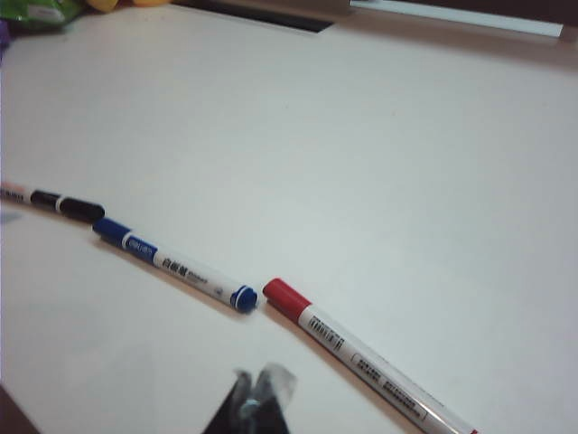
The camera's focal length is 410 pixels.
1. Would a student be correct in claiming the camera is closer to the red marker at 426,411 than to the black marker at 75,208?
Yes
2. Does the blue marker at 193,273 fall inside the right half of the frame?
No
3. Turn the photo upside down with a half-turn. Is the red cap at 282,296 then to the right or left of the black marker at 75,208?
Left
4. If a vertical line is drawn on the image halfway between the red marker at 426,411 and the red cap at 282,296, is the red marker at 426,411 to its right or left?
Right
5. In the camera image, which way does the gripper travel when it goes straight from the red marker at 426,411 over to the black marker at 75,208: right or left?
Left
